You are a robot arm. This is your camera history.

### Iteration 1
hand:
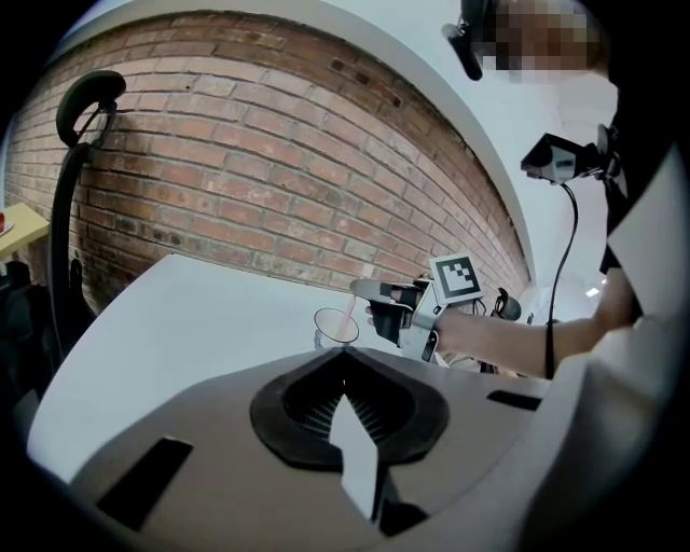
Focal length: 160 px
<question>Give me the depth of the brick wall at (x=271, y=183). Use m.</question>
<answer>approximately 0.350 m</answer>
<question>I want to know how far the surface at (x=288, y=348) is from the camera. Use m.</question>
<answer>approximately 0.281 m</answer>
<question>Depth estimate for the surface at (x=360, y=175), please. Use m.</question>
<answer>approximately 0.405 m</answer>

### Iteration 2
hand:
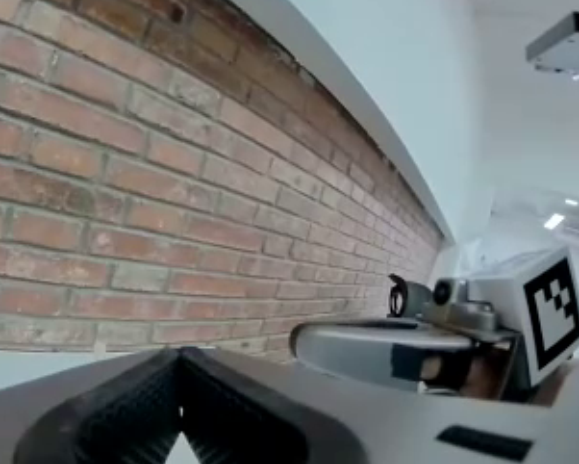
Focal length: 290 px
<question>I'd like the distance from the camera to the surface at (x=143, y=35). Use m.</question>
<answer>approximately 0.351 m</answer>
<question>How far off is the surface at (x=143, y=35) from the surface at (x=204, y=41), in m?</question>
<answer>approximately 0.120 m</answer>
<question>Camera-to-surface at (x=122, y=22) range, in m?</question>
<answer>approximately 0.318 m</answer>
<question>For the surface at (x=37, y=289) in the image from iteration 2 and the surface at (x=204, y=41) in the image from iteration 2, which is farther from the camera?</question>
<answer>the surface at (x=204, y=41) in the image from iteration 2</answer>
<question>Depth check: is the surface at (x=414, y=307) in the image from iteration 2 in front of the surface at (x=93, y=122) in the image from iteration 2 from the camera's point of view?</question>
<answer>no</answer>
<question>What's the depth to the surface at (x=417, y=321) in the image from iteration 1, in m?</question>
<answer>approximately 0.190 m</answer>
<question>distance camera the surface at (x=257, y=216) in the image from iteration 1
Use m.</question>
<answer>approximately 0.374 m</answer>
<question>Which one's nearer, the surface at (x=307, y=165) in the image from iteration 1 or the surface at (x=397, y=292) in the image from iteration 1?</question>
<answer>the surface at (x=397, y=292) in the image from iteration 1</answer>
